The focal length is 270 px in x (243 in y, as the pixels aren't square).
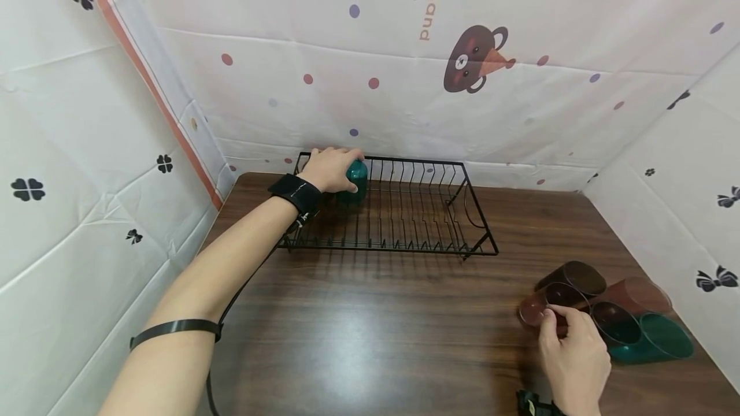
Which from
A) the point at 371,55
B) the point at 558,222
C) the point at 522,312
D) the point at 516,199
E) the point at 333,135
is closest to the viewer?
the point at 371,55

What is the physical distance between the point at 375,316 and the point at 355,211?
25.6 centimetres

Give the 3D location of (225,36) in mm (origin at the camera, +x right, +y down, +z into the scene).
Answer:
(-236, -310, 441)

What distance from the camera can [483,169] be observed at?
0.711m

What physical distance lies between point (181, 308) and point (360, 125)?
47.2cm

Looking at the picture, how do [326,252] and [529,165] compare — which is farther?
[529,165]

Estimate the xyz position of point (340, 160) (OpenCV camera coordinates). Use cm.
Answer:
(-5.3, -9.4, 49.7)

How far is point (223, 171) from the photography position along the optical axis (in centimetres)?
70.4

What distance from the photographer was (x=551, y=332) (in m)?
0.397

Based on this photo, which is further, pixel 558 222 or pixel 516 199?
pixel 516 199

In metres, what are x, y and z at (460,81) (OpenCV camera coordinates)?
(0.171, -0.258, 0.498)

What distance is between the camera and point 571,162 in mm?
695

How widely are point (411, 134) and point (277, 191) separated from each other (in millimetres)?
341

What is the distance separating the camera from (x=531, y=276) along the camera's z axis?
575mm

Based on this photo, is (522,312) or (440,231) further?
(440,231)

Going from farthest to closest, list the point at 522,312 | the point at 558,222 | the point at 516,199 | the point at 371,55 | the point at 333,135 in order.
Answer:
the point at 516,199 → the point at 558,222 → the point at 333,135 → the point at 522,312 → the point at 371,55

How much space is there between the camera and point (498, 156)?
0.669m

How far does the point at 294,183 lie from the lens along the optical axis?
1.371 ft

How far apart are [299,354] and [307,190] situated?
0.301 metres

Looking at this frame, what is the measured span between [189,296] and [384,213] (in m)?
0.421

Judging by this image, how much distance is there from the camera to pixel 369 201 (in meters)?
0.645

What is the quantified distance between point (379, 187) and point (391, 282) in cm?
25.7

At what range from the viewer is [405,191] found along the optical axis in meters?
0.669
